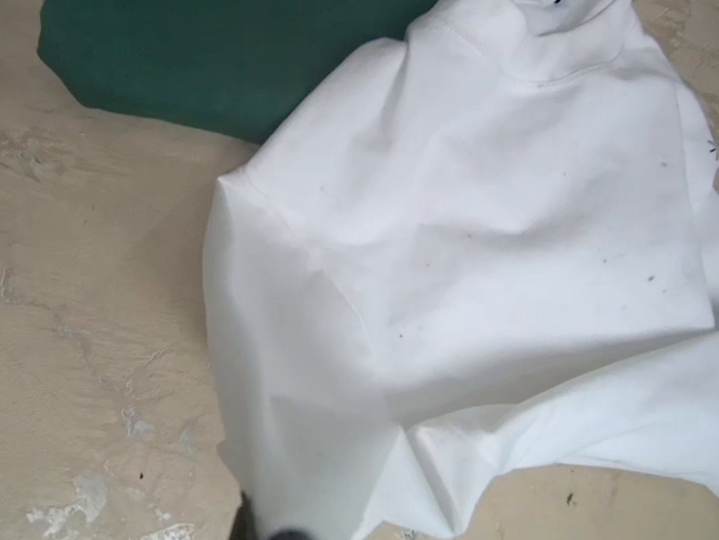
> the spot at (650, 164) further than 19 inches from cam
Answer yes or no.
no
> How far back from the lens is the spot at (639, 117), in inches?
approx. 11.8 inches
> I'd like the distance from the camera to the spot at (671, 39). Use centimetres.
approx. 37.8 centimetres
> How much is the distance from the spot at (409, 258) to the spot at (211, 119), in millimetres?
approx. 124 millimetres
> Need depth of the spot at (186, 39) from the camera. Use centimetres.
approx. 21.8 centimetres
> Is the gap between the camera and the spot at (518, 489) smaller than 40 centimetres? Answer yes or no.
yes
